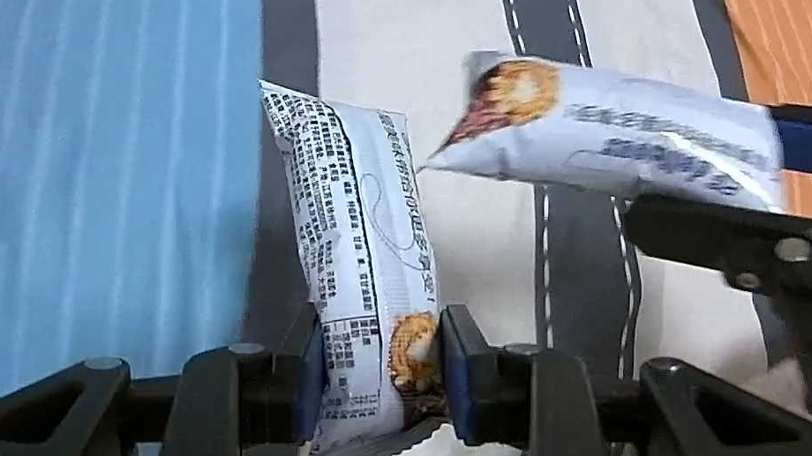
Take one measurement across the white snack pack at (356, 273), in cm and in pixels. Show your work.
Physical span: about 3.1 cm
Endpoints: (305, 280), (435, 263)
Span in pixels = sqrt((435 - 305)^2 + (280 - 263)^2) = 131 px
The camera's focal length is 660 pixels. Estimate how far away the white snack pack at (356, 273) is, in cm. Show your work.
Distance from the camera = focal length * physical span / span in pixels = 660 * 3.1 / 131 = 15.6 cm
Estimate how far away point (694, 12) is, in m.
0.477
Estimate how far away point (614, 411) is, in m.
0.091
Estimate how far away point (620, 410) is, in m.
0.090
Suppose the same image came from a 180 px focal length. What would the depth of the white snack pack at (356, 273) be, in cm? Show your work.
Distance from the camera = focal length * physical span / span in pixels = 180 * 3.1 / 131 = 4.3 cm
